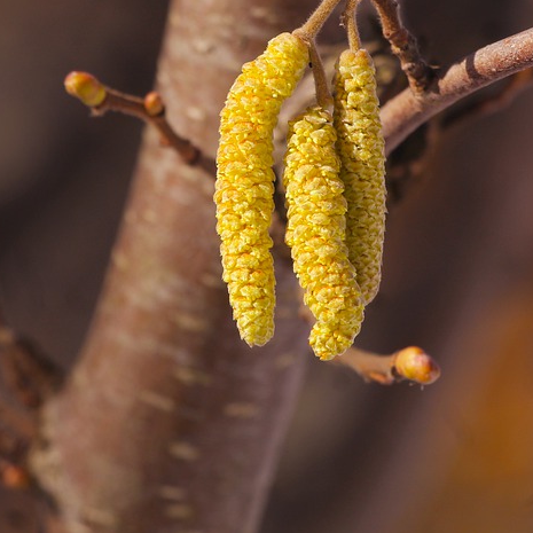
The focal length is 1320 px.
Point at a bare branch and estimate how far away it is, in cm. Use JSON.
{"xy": [135, 109], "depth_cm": 21.7}
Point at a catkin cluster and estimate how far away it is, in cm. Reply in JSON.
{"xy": [311, 194], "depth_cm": 16.9}
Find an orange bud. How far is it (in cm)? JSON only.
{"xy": [416, 366], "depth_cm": 20.3}
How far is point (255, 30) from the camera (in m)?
0.239
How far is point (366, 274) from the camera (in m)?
0.175
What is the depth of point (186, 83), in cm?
25.1
